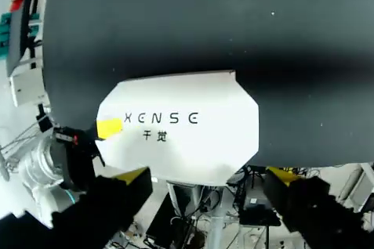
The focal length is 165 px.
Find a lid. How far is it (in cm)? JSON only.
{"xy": [179, 127], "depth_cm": 21.5}
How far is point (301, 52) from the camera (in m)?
0.21
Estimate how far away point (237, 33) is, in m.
0.23
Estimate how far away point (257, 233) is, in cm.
143.6
